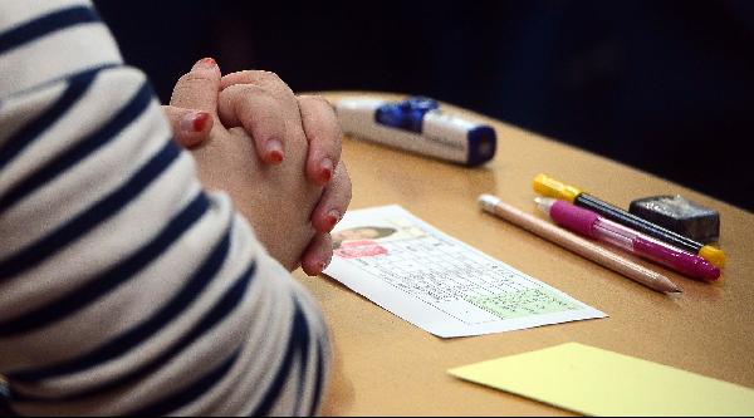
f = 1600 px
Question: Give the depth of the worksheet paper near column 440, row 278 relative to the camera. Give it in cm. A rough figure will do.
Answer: 93 centimetres

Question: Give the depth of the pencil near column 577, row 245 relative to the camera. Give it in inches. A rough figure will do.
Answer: 39 inches

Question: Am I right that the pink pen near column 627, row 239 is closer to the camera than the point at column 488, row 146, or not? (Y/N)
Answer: Y

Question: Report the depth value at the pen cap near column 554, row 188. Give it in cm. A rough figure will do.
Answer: 107 centimetres

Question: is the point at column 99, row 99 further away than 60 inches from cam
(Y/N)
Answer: N

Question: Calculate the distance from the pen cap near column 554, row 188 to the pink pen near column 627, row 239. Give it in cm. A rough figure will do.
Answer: 10 centimetres

